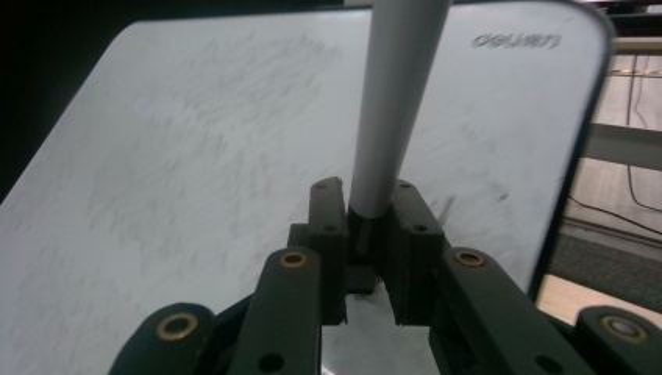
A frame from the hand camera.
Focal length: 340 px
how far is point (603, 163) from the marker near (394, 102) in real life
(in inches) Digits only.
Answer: 86.2
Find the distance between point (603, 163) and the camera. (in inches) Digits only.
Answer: 68.5
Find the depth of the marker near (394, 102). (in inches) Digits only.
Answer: 2.4
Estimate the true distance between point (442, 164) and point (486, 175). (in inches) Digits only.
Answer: 0.6
